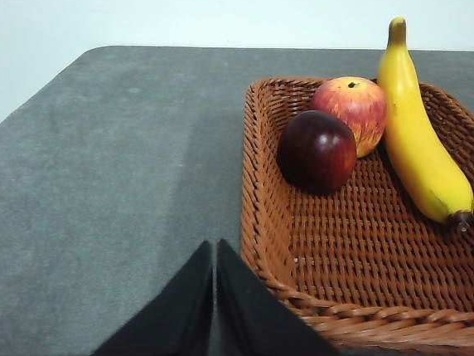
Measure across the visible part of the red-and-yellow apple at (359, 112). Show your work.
Actual size ~ 6.9 cm
Edges: (330, 80), (381, 136)
Size in pixels = sqrt((381 - 330)**2 + (136 - 80)**2) = 76 px
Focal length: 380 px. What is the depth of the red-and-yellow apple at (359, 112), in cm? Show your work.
Distance from the camera = focal length * actual size / size in pixels = 380 * 6.9 / 76 = 34.5 cm
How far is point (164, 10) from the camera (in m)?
0.663
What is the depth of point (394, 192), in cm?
31.8
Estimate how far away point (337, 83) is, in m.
0.346
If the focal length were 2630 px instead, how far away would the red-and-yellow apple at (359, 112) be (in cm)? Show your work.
Distance from the camera = focal length * actual size / size in pixels = 2630 * 6.9 / 76 = 238.8 cm
